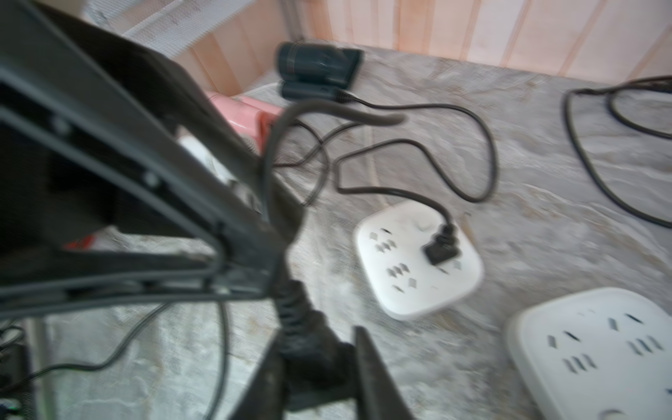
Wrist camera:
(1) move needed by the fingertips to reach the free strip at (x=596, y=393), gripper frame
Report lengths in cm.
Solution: 17.4 cm right, 7.8 cm down and 2.4 cm forward in the gripper frame.
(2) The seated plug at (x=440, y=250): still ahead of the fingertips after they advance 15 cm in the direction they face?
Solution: No.
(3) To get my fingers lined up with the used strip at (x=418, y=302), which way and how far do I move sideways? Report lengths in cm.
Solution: Just about 8.1 cm right.
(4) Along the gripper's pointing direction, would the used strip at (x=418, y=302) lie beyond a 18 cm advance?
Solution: No.
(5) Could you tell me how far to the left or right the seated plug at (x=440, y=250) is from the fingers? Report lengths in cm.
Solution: Around 9.9 cm right.
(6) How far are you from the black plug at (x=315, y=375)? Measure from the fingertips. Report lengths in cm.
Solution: Looks like 1.9 cm.
